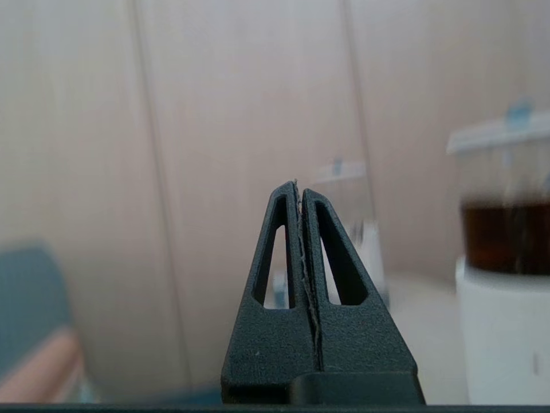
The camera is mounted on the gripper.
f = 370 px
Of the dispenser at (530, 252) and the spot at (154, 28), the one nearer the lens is the dispenser at (530, 252).
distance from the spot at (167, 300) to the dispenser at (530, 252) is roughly 1.32 metres
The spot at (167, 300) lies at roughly 1.50 metres from the camera.
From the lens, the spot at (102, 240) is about 1.44 metres away.
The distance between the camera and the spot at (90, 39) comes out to 1.40 metres.
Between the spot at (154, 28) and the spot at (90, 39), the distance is 0.25 metres.
